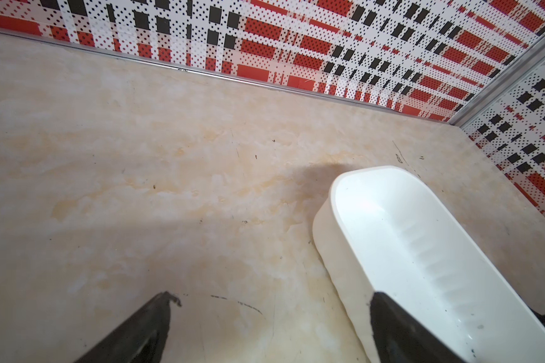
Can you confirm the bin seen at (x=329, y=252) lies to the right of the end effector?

yes

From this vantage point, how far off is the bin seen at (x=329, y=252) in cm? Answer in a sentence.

The camera sees the bin seen at (x=329, y=252) at a depth of 22.0 centimeters.

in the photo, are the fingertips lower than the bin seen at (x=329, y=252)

Yes.

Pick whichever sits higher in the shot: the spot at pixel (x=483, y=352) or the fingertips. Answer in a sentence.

In the shot, the fingertips appear higher than the spot at pixel (x=483, y=352).

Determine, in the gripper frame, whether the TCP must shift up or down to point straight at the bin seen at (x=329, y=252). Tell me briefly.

Move down.

